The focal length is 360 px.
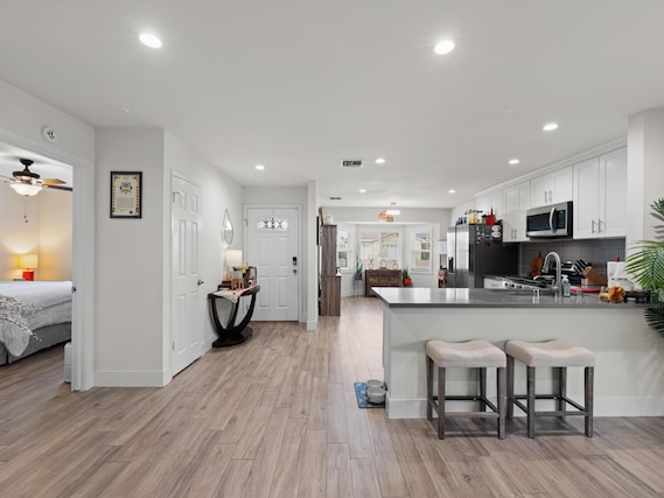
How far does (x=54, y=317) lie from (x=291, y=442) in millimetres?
3940

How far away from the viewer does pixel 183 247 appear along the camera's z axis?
3.92 metres

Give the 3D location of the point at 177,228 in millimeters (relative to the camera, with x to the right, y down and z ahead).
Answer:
(-1598, -217, 3765)

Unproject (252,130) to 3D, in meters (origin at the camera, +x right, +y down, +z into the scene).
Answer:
(-0.74, -1.11, 3.38)

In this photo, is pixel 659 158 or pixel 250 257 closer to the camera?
pixel 659 158

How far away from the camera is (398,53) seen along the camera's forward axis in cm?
207

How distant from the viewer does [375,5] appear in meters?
1.67

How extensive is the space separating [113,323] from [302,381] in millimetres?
1886

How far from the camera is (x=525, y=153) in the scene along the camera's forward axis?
4127 millimetres

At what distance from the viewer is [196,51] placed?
208 cm

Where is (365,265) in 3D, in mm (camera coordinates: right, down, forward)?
(978, 474, 10422)

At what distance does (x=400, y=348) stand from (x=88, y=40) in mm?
2832

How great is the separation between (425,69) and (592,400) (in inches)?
99.0

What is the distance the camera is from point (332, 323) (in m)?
6.44

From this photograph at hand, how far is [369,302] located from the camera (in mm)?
9000

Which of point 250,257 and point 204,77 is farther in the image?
point 250,257

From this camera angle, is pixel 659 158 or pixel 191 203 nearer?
pixel 659 158

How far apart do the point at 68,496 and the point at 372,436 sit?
1.79 meters

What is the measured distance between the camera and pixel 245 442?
2456 mm

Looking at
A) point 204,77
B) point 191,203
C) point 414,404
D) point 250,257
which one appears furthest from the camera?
point 250,257

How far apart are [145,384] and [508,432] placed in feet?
10.4

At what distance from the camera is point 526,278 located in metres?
5.27

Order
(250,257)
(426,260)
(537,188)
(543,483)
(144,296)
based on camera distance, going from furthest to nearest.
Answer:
(426,260) → (250,257) → (537,188) → (144,296) → (543,483)
